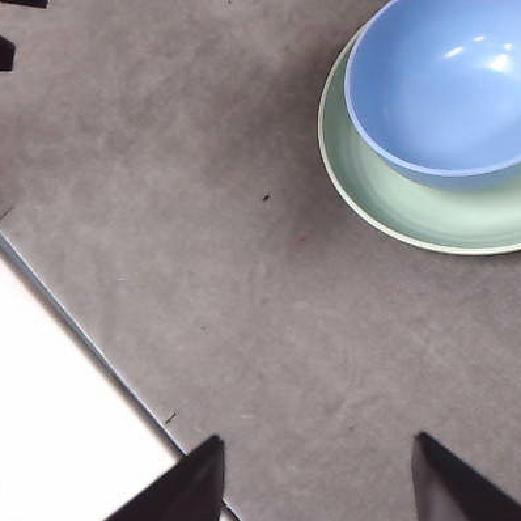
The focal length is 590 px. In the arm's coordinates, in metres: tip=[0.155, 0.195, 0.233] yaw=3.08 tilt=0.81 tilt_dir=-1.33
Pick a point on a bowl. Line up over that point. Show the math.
Bowl: pixel (471, 80)
Spot straight below the gripper: (434, 517)
Offset right in the image ≈ 0.044 m
Offset up in the image ≈ 0.263 m
Image right, in the arm's axes = (cos(yaw), sin(yaw)) = (cos(3.08), sin(3.08)) = (-0.998, 0.062)
Image up, in the arm's axes = (-sin(yaw), cos(yaw)) = (-0.062, -0.998)
Move = offset right · image right + offset up · image up = 0.044 · (-0.998, 0.062) + 0.263 · (-0.062, -0.998) = (-0.060, -0.260) m
Goal = tip + move = (0.155, 0.195) + (-0.060, -0.260) = (0.095, -0.065) m
Length of the move = √((-0.060)² + (-0.260)²) = 0.267 m
Lined up before moving (within 0.02 m)? 0.267 ≥ 0.02, so no
